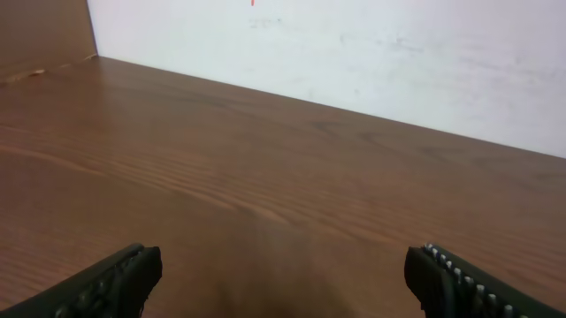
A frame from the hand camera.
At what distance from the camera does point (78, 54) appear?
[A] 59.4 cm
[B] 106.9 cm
[A]
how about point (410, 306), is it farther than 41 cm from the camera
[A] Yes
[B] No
[B]
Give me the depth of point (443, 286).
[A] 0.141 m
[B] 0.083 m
[B]
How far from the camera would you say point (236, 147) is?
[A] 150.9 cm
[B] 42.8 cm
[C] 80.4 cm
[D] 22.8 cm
[B]
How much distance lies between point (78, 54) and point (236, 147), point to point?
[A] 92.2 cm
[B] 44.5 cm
[B]
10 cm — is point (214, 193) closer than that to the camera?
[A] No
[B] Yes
[A]
